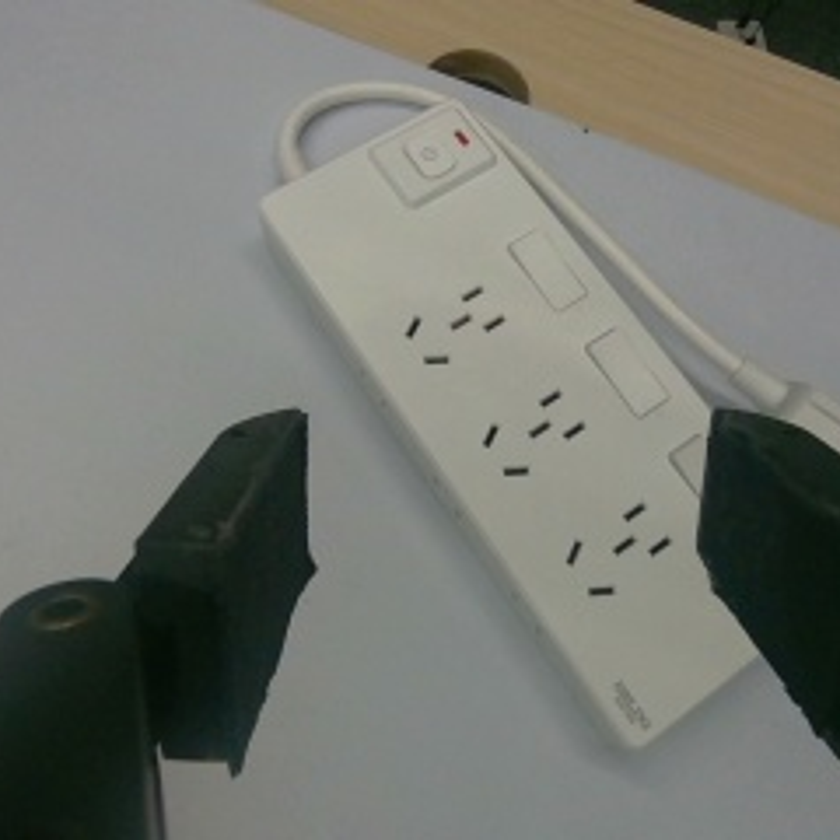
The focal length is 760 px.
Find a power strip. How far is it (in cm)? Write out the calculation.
Location: (547, 411)
Edge pixels: (358, 149), (732, 673)
Apparent span = sqrt((732 - 358)^2 + (673 - 149)^2) = 644 px
True span: about 20.9 cm
Distance = focal length * true span / apparent span = 760 * 20.9 / 644 = 24.7 cm
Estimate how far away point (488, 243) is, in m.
0.26
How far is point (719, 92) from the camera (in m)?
0.34
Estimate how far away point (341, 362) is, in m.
0.27
